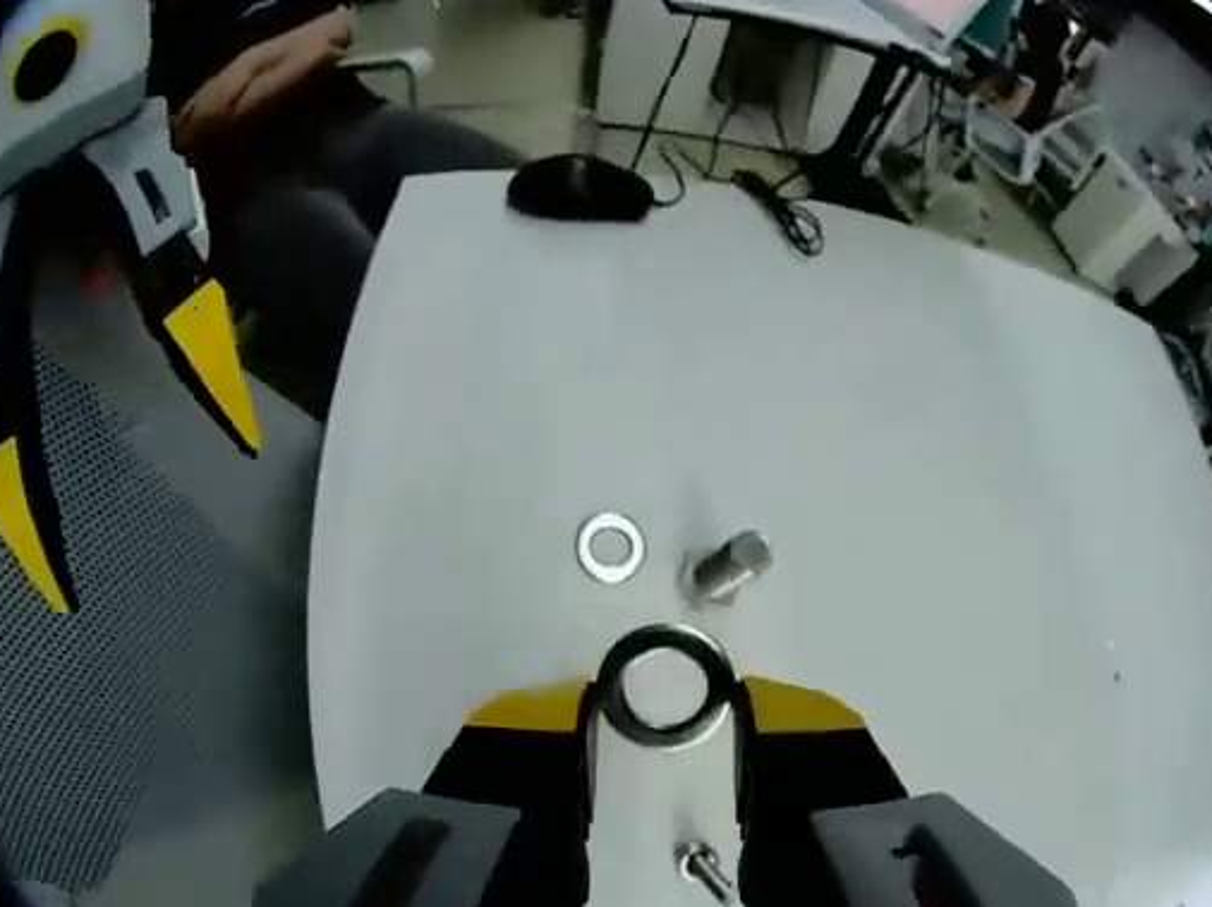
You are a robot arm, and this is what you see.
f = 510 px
What's the actual width across the spare washer at (611,549) (centimetres)? Format: JSON
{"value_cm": 4}
closest to cam between the bench at (925,436) and the short metal cylinder at (729,565)? Format: JSON
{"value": "short metal cylinder"}
The bench at (925,436) is how far from the short metal cylinder at (729,565) (centimetres)? Format: JSON
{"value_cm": 22}
